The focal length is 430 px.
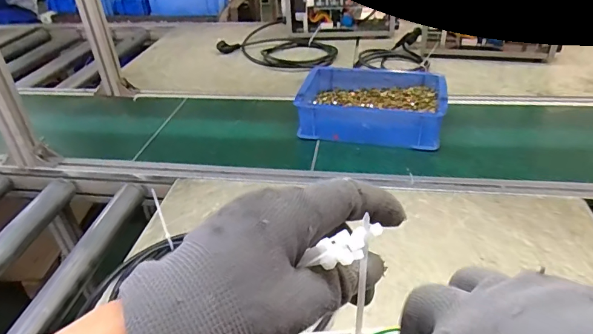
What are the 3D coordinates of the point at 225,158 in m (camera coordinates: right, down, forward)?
(-0.145, -0.018, 0.871)

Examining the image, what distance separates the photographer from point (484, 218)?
2.194 ft

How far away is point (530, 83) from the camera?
1.054 metres

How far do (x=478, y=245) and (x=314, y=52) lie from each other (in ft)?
2.796

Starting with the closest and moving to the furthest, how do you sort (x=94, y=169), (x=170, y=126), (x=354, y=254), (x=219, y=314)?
1. (x=219, y=314)
2. (x=354, y=254)
3. (x=94, y=169)
4. (x=170, y=126)

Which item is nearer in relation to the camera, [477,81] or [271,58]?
[477,81]

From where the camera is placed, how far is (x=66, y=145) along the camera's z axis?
1112 millimetres

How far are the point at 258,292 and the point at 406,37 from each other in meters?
1.259

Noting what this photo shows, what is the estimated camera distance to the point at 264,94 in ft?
3.614

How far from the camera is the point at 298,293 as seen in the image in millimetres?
191

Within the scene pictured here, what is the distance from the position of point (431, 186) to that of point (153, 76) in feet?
3.000

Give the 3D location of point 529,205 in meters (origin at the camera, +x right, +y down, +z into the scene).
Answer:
(0.375, 0.062, 0.687)

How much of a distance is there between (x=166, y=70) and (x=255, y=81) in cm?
31.7

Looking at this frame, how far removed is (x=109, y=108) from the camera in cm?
113.5

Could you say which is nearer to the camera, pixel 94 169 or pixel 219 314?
pixel 219 314

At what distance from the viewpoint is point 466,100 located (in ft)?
3.310

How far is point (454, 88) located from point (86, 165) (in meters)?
0.863

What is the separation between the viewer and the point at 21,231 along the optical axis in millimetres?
736

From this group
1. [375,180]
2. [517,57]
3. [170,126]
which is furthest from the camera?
[517,57]

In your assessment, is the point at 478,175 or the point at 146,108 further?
the point at 146,108

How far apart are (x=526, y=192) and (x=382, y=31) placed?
855mm

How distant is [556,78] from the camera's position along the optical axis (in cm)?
106.3

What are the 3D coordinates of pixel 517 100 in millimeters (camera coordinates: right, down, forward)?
(508, -154, 984)
